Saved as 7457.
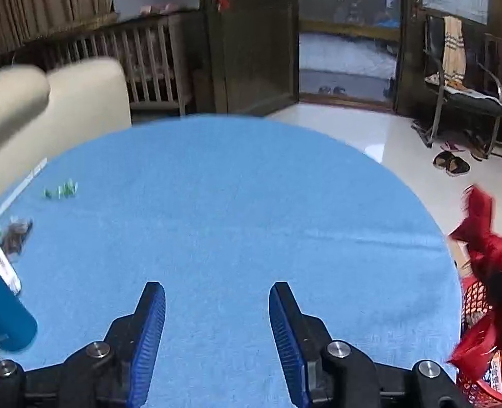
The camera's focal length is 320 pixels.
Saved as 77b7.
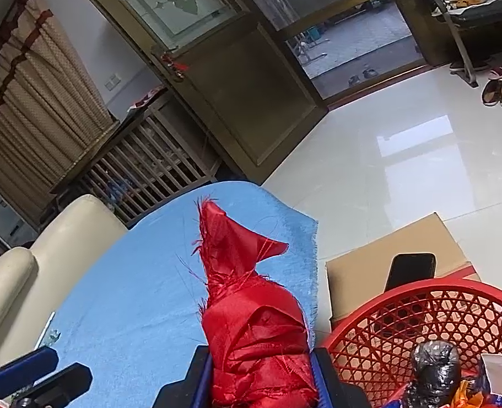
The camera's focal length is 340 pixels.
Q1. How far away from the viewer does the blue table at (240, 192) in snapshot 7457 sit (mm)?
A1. 530

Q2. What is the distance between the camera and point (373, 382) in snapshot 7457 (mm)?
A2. 63

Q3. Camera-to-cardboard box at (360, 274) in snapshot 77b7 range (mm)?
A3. 531

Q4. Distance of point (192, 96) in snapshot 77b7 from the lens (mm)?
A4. 1933

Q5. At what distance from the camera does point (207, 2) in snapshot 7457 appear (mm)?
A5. 1573

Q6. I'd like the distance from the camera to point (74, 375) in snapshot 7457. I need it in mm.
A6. 58

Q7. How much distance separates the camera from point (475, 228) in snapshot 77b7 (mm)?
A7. 963

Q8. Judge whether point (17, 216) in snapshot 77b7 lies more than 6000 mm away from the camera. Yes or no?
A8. No.

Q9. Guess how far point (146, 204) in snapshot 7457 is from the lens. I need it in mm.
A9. 506

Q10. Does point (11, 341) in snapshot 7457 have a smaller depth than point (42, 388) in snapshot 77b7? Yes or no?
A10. No.

